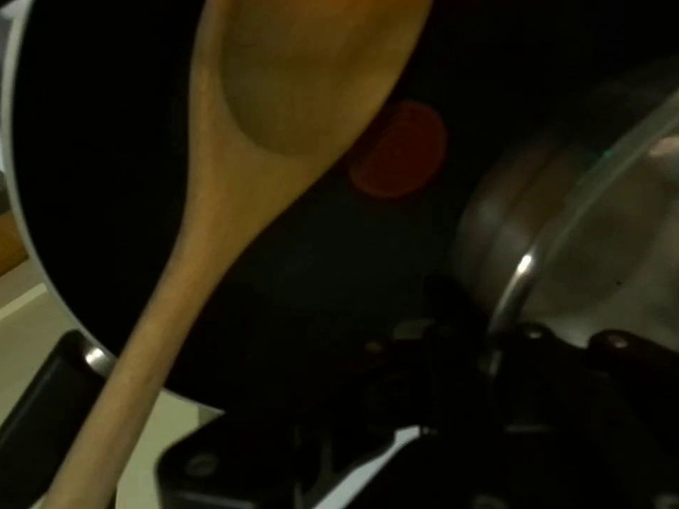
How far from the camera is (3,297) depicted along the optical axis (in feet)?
4.186

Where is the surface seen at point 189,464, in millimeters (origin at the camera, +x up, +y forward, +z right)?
(-34, 86, -25)

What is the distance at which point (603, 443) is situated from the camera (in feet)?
0.264

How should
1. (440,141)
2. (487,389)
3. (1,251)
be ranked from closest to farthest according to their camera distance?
(487,389), (440,141), (1,251)

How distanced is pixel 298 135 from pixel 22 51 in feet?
0.273

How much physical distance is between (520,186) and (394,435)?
75mm

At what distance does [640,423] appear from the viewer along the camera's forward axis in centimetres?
8.5

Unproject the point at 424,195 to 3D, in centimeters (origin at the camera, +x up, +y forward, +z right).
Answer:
(2.7, 23.7, 3.9)

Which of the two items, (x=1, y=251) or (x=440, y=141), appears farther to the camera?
(x=1, y=251)

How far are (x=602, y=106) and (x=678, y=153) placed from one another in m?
0.069

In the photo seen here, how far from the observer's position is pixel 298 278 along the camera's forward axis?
0.250 meters

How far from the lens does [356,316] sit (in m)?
0.261

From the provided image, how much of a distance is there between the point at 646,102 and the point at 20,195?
0.555 ft

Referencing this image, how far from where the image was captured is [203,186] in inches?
6.31

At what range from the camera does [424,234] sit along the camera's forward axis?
24.6 centimetres

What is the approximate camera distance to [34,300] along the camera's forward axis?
47.16 inches

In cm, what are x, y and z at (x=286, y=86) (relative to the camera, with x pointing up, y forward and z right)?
(5.6, 17.5, -1.8)

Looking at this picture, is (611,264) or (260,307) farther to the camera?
(260,307)

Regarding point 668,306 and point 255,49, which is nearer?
point 255,49

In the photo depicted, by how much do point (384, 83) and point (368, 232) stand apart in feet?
0.245

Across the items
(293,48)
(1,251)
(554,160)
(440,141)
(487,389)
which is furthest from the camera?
(1,251)

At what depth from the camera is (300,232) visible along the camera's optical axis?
9.43 inches
